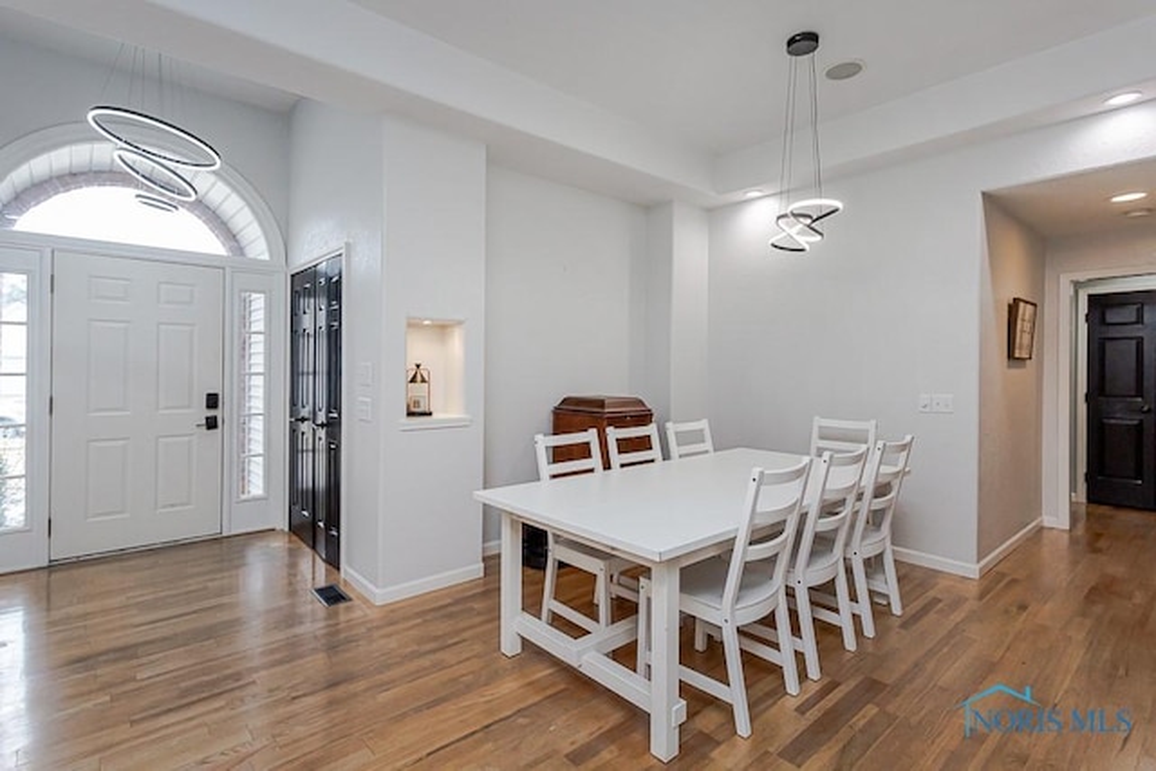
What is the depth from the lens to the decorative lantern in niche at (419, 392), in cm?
372.1
